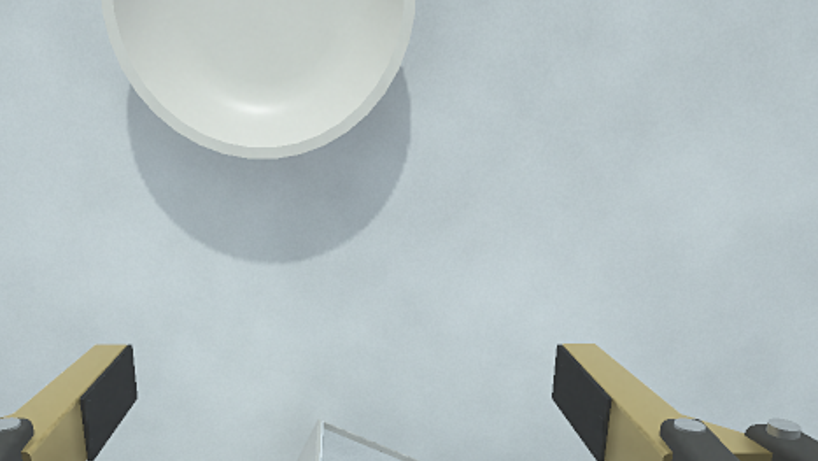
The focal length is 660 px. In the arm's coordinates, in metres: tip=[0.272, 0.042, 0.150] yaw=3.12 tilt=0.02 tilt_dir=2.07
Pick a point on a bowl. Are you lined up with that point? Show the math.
Bowl: at (258, 11)
Going straight down, the gripper lands at: (341, 302)
Offset right in the image ≈ -0.023 m
Offset up in the image ≈ 0.085 m
Image right, in the arm's axes = (cos(yaw), sin(yaw)) = (cos(3.12), sin(3.12)) = (-1.000, 0.022)
Image up, in the arm's axes = (-sin(yaw), cos(yaw)) = (-0.022, -1.000)
Move = offset right × image right + offset up × image up = -0.023 × (-1.000, 0.022) + 0.085 × (-0.022, -1.000) = (0.021, -0.086) m
New position = tip + move = (0.272, 0.042) + (0.021, -0.086) = (0.293, -0.044) m
Distance to move = √(0.021² + (-0.086)²) = 0.089 m
Lined up (within 0.02 m)? 0.089 ≥ 0.02, so no
